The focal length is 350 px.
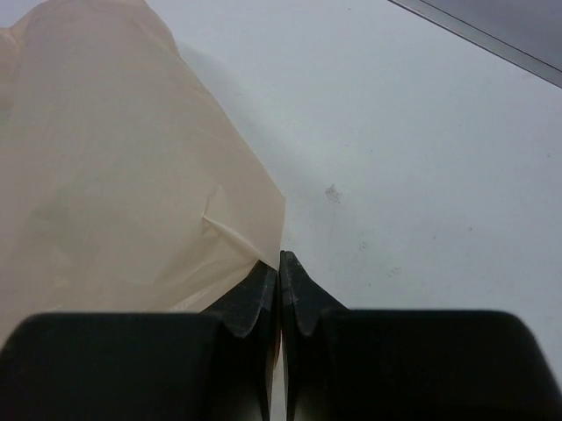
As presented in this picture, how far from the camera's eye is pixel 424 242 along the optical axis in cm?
33.3

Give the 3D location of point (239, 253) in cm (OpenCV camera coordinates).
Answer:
(-3.4, 3.8, 30.2)

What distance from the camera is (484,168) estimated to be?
14.10 inches

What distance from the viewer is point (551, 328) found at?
311mm

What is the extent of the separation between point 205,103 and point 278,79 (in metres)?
0.09

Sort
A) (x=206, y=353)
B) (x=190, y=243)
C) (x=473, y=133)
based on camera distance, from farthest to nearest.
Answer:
1. (x=473, y=133)
2. (x=190, y=243)
3. (x=206, y=353)

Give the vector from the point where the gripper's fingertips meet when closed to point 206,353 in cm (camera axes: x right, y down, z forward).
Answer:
(-0.7, -0.7, -11.6)

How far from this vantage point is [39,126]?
32.0cm

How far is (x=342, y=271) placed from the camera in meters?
0.32

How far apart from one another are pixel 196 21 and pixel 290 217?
25.8cm

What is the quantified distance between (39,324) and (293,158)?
330 mm

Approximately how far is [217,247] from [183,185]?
2.57 inches

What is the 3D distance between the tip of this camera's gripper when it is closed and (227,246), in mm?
159

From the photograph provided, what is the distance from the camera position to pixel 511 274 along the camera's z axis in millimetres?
325

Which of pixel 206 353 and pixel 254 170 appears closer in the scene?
pixel 206 353

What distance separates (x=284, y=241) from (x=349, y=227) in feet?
0.21

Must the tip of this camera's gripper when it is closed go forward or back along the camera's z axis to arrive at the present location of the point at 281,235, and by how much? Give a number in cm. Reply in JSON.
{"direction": "forward", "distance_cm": 18.0}

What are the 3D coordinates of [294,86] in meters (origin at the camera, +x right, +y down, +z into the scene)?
(0.018, -0.135, 0.380)

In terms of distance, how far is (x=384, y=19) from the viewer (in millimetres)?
412

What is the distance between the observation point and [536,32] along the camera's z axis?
38.9 cm

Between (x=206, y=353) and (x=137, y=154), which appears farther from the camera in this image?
(x=137, y=154)

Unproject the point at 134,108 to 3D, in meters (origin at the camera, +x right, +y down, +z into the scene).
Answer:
(-0.136, -0.096, 0.327)

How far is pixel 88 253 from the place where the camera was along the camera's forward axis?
11.61 inches

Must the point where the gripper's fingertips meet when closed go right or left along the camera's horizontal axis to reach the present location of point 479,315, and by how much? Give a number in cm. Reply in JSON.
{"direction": "right", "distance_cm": 2.0}

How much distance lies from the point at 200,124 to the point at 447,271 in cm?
27.4

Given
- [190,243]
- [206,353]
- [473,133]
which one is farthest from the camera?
[473,133]
